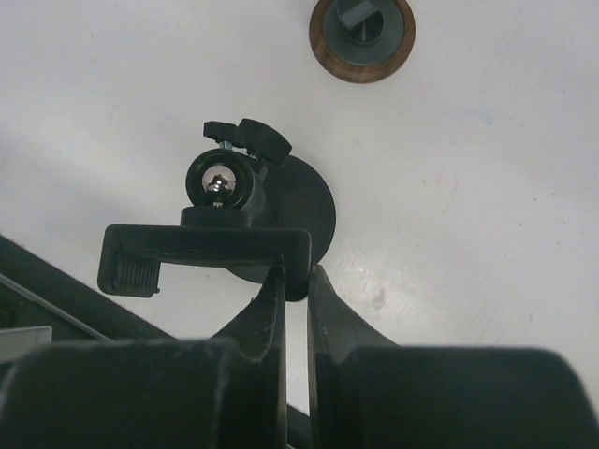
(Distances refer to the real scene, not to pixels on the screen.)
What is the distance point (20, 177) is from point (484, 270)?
41.6 cm

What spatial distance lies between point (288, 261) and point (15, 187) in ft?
1.060

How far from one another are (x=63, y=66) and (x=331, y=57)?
0.790ft

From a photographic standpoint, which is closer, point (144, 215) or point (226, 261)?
point (226, 261)

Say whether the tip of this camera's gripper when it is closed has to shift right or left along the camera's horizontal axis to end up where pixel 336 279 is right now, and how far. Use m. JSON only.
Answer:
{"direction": "right", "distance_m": 0.032}

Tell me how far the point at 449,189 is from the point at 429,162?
30 millimetres

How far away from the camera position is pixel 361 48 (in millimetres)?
310

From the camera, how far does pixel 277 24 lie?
32.4 centimetres

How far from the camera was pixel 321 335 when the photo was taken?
80 millimetres

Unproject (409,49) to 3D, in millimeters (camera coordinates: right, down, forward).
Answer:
(95, -157, 316)

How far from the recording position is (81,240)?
31.8 centimetres

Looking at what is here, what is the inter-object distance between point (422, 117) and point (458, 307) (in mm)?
168

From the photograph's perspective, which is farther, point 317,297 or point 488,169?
point 488,169

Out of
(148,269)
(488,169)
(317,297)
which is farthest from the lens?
(488,169)

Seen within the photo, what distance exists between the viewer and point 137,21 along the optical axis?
1.070 ft

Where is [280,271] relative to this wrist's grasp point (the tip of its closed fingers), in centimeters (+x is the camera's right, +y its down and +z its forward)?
(-0.6, -0.2, -1.6)

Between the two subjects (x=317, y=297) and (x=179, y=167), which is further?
(x=179, y=167)

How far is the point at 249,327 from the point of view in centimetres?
8.6

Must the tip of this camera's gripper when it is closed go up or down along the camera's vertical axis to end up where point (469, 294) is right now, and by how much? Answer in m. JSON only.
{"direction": "down", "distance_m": 0.038}

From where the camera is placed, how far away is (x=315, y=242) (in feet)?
0.975

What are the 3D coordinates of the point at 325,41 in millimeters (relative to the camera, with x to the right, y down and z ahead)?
(21, -162, 313)

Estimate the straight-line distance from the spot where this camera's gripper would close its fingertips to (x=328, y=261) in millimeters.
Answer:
167

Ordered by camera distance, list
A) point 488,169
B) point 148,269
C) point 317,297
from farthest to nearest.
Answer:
point 488,169 → point 148,269 → point 317,297

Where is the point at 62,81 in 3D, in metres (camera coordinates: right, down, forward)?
(-0.214, -0.133, 0.325)

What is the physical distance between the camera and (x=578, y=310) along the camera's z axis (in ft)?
1.016

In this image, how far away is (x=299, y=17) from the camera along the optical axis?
0.324 meters

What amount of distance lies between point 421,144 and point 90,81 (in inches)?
11.81
